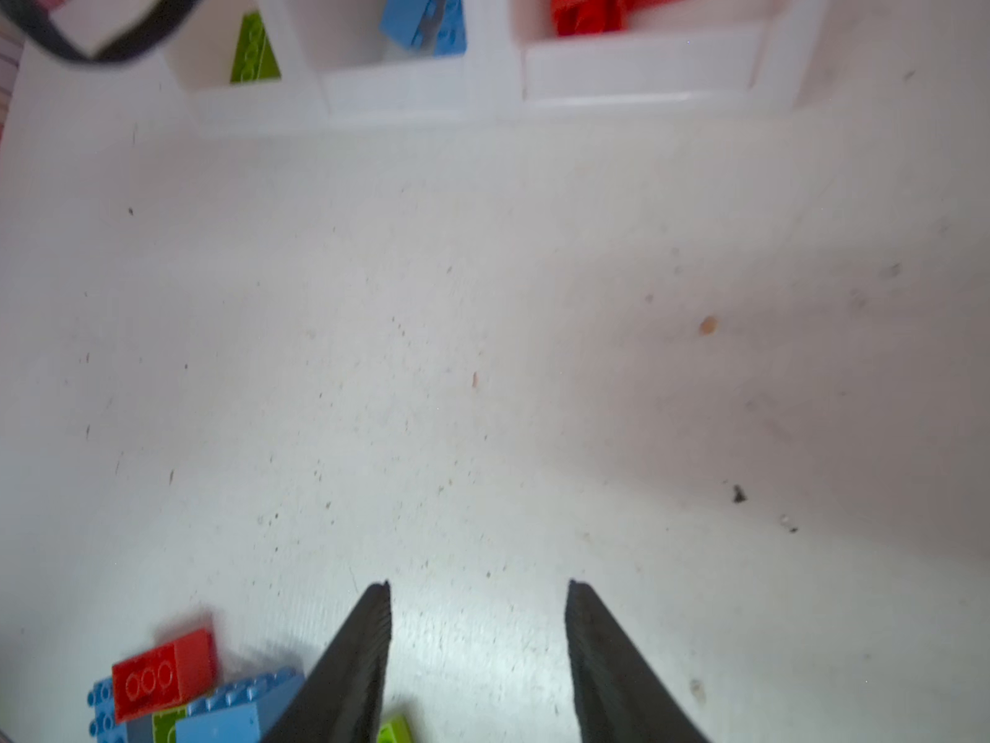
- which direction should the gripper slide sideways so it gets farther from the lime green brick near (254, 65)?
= right
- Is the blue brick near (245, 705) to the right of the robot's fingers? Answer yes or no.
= no
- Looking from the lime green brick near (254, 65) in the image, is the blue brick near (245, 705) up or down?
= down
